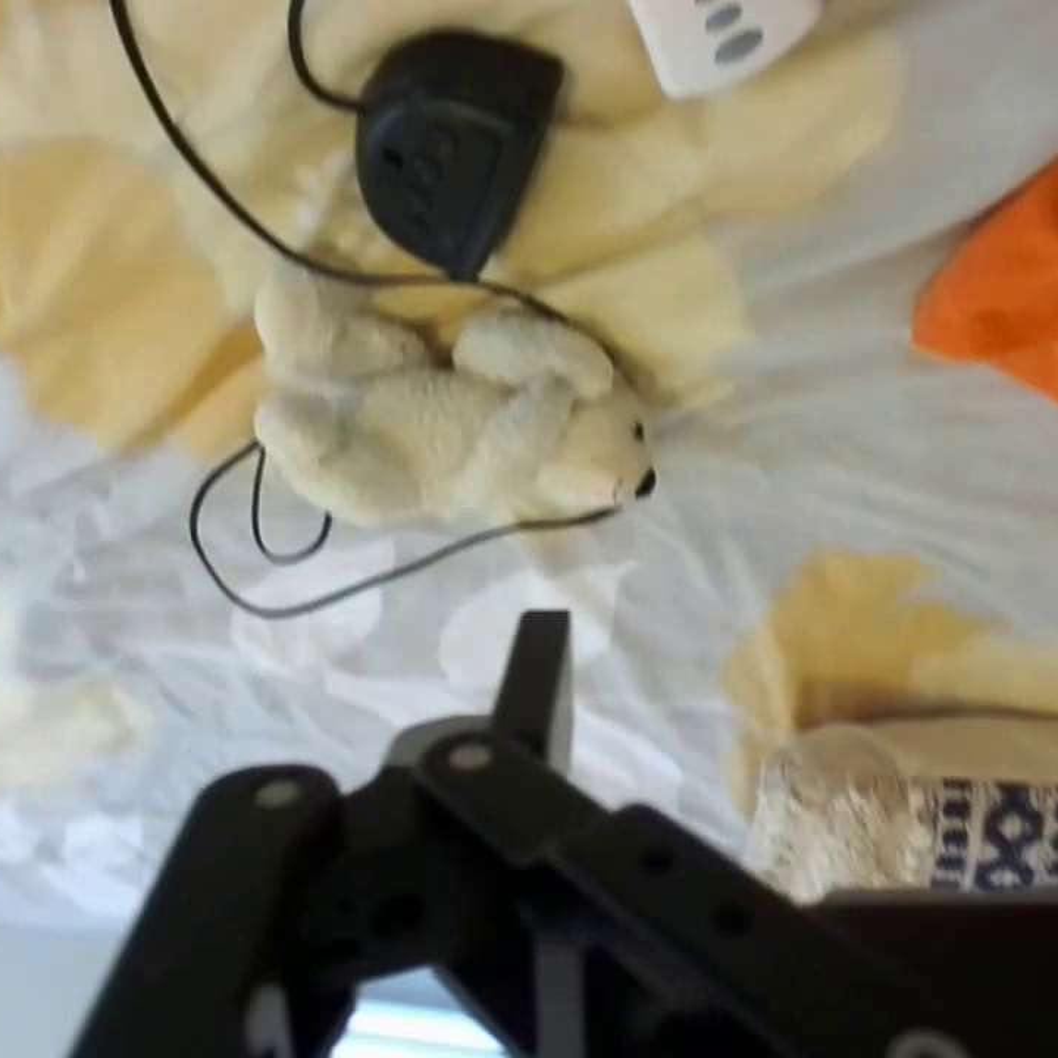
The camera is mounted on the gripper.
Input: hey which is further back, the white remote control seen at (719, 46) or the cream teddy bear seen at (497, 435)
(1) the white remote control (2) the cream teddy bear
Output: (2)
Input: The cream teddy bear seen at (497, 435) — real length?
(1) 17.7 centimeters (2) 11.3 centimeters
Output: (1)
